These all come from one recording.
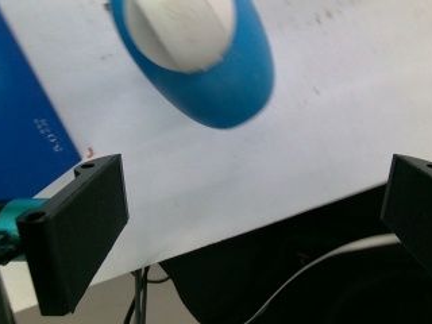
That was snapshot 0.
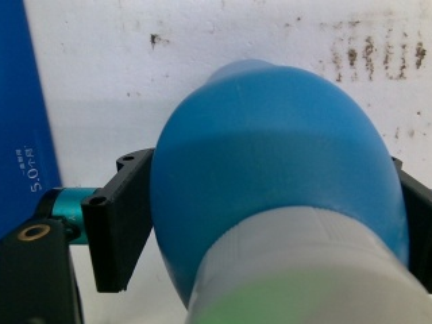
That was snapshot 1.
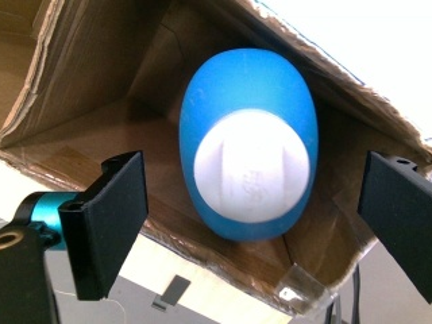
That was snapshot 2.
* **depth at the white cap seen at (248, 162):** 75 mm
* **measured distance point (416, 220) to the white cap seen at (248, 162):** 46 mm
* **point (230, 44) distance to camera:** 250 mm
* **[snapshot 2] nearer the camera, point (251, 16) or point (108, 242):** Point (108, 242)
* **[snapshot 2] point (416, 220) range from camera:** 74 mm
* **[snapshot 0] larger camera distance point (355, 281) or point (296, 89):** Point (355, 281)
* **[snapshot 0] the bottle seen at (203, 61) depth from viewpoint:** 96 mm
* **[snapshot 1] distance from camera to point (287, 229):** 62 mm
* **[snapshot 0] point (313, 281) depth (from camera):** 445 mm
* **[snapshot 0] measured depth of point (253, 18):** 104 mm
